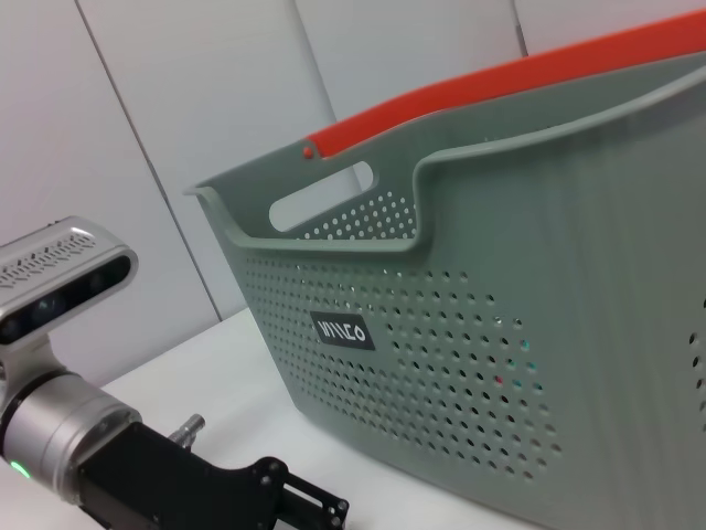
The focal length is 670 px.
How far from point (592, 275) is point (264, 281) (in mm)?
244

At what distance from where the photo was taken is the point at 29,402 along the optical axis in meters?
0.34

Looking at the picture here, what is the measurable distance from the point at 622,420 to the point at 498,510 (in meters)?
0.12

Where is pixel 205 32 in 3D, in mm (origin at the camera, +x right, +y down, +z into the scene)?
(-181, -277, 793)

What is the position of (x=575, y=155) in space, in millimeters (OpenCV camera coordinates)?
(71, -37, 221)

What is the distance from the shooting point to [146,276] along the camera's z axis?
0.79 meters

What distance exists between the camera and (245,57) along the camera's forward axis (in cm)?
82.0

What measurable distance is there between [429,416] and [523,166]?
6.56 inches

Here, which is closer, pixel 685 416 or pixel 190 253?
pixel 685 416

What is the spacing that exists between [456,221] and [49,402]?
22.6 centimetres

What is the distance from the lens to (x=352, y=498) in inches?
16.10

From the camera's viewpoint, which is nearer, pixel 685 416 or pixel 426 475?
pixel 685 416

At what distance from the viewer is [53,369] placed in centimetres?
35.7

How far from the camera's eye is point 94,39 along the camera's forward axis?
2.413 feet

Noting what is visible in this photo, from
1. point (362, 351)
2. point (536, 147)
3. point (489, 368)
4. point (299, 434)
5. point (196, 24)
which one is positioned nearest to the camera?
point (536, 147)

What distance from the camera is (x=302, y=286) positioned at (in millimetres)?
391

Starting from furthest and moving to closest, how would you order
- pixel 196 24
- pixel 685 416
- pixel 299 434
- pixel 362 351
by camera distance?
1. pixel 196 24
2. pixel 299 434
3. pixel 362 351
4. pixel 685 416

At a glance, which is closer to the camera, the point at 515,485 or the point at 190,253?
the point at 515,485

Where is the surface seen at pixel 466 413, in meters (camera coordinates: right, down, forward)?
(0.052, 0.071, 0.326)

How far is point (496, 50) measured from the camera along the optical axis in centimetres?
58.4

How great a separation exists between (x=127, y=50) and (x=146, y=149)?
11.0 cm

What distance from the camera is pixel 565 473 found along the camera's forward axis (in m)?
0.29

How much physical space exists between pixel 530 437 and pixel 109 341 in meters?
0.60
